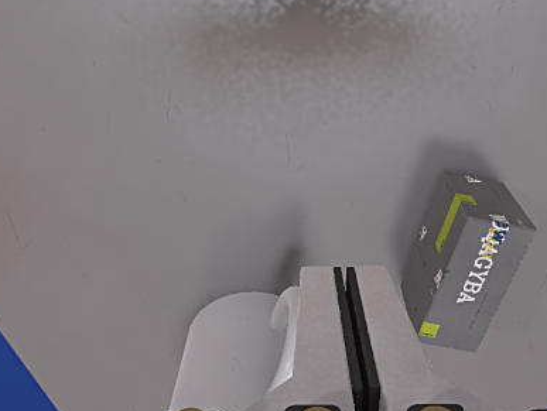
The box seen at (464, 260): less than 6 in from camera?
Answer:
No.
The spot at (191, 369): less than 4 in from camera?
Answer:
No.
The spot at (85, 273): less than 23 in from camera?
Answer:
Yes.
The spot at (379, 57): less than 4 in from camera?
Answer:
No.
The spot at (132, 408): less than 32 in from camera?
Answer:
Yes.
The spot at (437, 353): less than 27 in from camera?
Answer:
Yes.
